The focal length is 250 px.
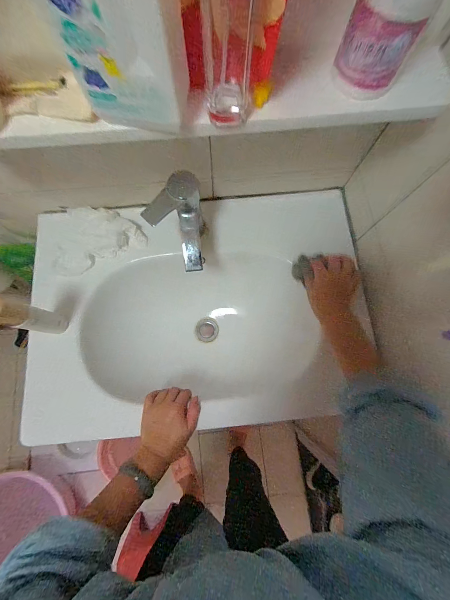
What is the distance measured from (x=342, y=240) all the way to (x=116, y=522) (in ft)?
2.223

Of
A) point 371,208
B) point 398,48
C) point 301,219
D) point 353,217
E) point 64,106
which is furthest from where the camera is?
point 301,219

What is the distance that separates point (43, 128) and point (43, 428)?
0.486 m

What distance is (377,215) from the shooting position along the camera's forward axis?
0.459 metres

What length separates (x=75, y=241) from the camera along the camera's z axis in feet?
1.674

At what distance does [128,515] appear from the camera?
354 millimetres

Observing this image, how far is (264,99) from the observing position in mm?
259

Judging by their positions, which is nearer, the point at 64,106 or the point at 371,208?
the point at 64,106

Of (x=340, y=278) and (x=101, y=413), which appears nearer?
(x=340, y=278)

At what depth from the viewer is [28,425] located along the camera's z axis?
44.7 cm

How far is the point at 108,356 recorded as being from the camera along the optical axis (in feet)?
1.742

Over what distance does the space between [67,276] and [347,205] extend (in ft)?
2.026

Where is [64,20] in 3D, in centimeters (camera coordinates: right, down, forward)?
(-11.0, -19.2, 17.0)

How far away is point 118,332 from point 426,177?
1.987ft

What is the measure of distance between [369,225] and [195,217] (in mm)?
340

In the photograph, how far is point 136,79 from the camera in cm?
20.3

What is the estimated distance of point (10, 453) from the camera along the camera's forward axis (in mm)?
1130

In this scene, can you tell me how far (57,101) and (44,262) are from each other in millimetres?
354

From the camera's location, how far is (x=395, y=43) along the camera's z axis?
217mm

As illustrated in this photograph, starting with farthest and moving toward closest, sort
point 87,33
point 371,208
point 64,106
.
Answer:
point 371,208, point 64,106, point 87,33

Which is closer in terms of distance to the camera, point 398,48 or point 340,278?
point 398,48

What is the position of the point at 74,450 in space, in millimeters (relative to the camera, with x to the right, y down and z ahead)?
(-741, 736, 1213)

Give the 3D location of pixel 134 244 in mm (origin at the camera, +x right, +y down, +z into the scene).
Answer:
(-195, -119, 529)
